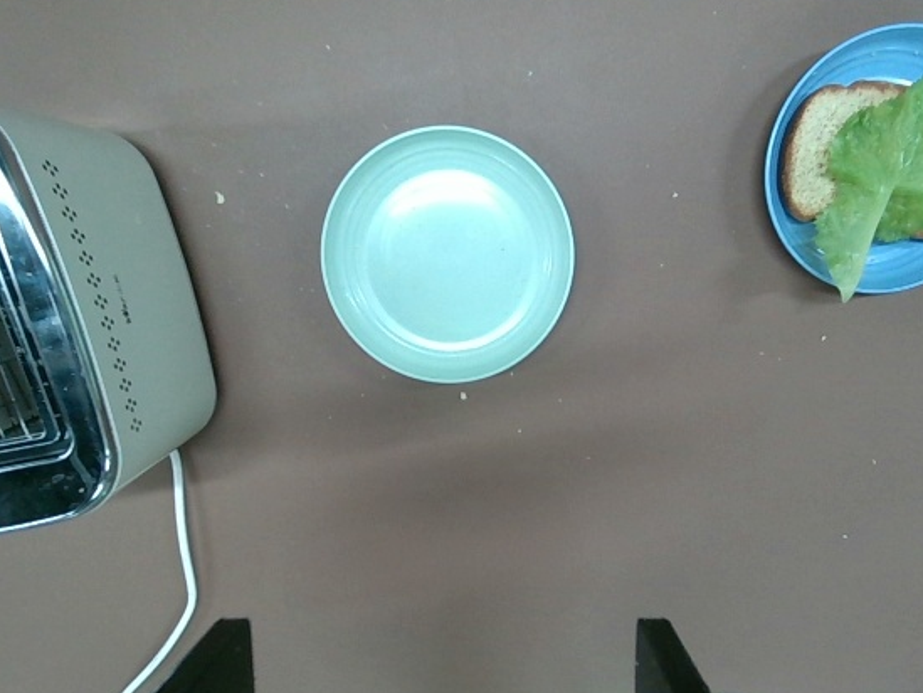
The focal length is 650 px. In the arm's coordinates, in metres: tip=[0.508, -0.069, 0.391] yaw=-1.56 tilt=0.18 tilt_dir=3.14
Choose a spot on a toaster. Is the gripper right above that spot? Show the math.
Toaster: at (81, 369)
Spot straight below the gripper: (475, 333)
Offset right in the picture ~ -0.223 m
Offset up in the picture ~ 0.018 m (measured parallel to the ground, though from here the point appears below the landing spot)
Picture right, in the arm's axes = (cos(yaw), sin(yaw)) = (cos(-1.56), sin(-1.56)) = (0.011, -1.000)
Picture up, in the arm's axes = (-sin(yaw), cos(yaw)) = (1.000, 0.011)
Move = offset right * picture right + offset up * picture up = -0.223 * (0.011, -1.000) + 0.018 * (1.000, 0.011) = (0.016, 0.223) m
Goal = tip + move = (0.508, -0.069) + (0.016, 0.223) = (0.524, 0.154) m
Distance to move = sqrt(0.016**2 + 0.223**2) = 0.224 m
Lined up (within 0.02 m)? 0.224 >= 0.02, so no
